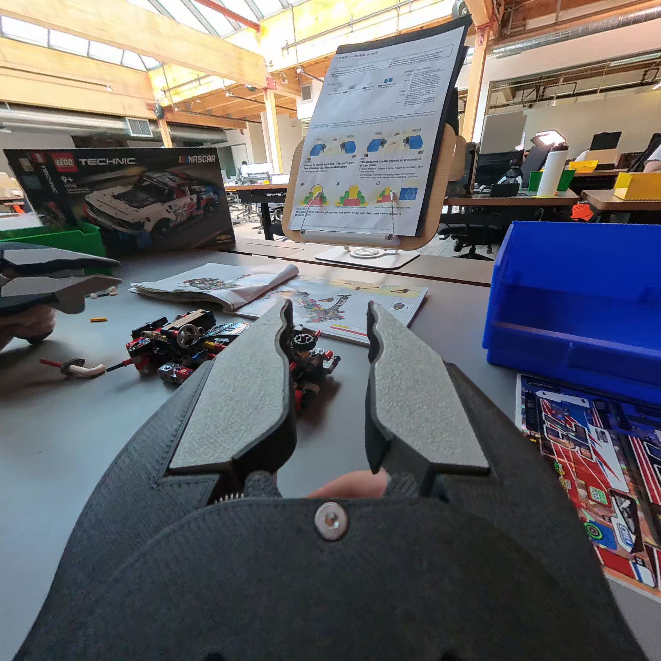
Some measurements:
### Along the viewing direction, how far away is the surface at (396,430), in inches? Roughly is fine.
around 3 inches

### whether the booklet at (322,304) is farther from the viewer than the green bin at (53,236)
no

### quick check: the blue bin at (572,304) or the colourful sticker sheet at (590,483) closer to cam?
the colourful sticker sheet

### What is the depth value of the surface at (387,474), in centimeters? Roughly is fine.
around 18 centimeters

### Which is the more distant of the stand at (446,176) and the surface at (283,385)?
the stand at (446,176)

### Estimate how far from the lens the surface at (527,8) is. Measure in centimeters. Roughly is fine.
around 474 centimeters

